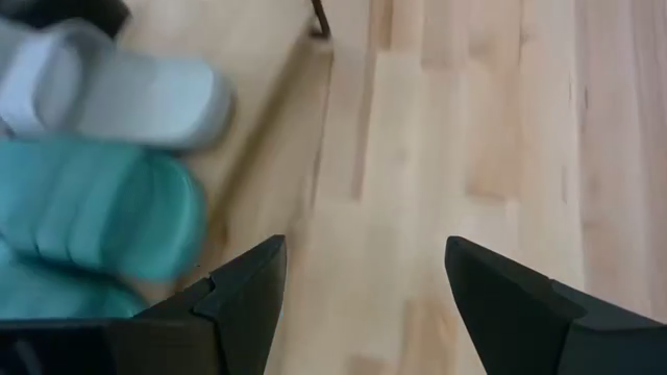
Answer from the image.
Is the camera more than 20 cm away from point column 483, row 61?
yes

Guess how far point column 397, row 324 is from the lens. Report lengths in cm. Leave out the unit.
27.4

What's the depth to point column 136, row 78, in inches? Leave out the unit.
11.7

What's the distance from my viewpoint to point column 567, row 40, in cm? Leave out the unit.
30.0

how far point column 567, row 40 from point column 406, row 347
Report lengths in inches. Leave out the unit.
11.9

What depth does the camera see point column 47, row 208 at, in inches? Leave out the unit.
9.3

